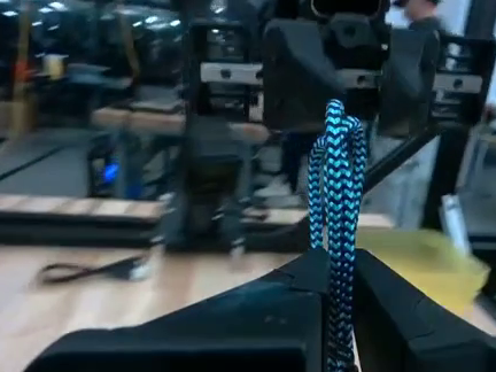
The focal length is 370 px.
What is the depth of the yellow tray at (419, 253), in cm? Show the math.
Actual size ≈ 14.4 cm
Edge pixels: (383, 228), (476, 294)
Size in the image = √((476 - 383)² + (294 - 228)²) = 114 px
Depth = focal length · actual size / size in the image = 370 · 14.4 / 114 = 46.7 cm
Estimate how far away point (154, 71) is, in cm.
386.0
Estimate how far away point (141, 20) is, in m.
3.71
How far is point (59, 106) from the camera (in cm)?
380.9
